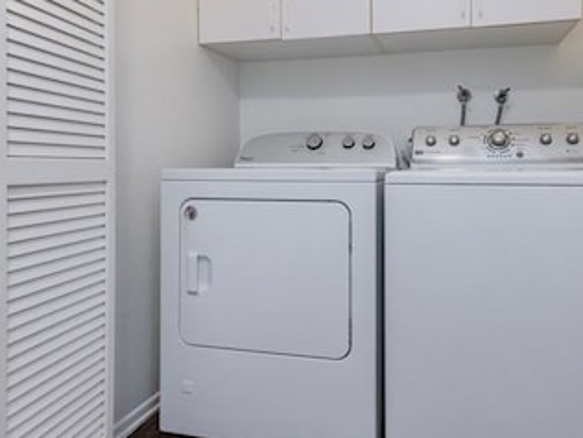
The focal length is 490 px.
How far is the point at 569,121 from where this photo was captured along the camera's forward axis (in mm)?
1991

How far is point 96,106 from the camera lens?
1.48m

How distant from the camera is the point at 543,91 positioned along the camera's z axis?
2.03 meters

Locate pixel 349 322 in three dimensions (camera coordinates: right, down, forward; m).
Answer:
(0.20, 0.33, 1.60)

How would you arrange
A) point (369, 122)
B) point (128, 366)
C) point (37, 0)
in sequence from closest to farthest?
point (37, 0)
point (128, 366)
point (369, 122)

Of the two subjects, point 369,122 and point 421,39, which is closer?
point 421,39

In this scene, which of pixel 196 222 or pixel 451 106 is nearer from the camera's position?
pixel 196 222

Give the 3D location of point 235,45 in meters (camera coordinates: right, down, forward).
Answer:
(-0.25, -0.80, 2.17)

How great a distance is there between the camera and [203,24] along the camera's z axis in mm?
2139

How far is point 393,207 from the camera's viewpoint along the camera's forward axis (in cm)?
149

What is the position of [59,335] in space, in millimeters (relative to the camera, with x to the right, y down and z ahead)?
(-605, 298, 1411)

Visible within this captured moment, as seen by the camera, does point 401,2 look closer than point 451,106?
Yes

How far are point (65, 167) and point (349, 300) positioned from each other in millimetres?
917

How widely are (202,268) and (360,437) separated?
30.2 inches

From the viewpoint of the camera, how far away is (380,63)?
2.27m

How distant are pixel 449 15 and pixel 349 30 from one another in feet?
1.33

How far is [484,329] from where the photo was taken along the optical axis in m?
1.41

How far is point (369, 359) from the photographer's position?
5.22 ft

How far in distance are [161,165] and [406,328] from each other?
113cm

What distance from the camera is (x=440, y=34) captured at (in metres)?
1.87

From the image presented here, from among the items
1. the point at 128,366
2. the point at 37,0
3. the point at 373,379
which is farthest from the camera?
the point at 128,366

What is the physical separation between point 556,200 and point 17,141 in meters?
1.40

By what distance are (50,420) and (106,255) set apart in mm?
442
